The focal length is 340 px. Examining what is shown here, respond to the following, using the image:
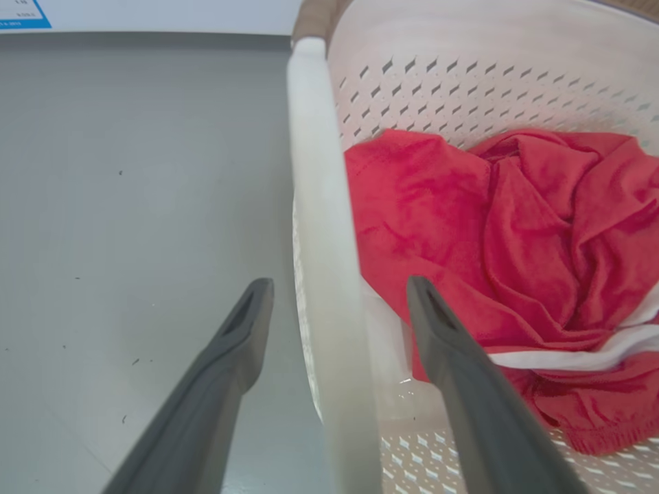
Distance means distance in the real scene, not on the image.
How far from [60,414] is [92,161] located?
0.164 m

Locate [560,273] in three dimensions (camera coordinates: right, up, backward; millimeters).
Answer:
(151, -17, -211)

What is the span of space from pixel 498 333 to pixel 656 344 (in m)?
0.091

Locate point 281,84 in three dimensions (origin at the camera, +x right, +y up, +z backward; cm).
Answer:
(-4.0, 13.4, -28.2)

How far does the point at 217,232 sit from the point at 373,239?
11.2cm

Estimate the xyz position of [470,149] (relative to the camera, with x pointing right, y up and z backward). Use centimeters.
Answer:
(10.5, 7.4, -24.9)

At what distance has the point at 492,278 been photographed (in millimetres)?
218

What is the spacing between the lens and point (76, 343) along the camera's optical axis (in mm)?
211

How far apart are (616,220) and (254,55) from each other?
28.9 centimetres

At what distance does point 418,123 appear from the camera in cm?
22.5

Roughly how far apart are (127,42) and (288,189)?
16.4 centimetres

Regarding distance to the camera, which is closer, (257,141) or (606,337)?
(606,337)

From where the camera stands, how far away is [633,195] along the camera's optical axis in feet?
0.664

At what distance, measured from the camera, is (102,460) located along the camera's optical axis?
19.7cm

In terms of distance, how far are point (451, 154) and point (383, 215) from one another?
2.47 inches

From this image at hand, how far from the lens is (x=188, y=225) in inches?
9.57

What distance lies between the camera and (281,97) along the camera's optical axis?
27.9 cm

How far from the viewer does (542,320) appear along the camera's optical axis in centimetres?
20.2

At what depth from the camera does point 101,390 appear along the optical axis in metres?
0.207
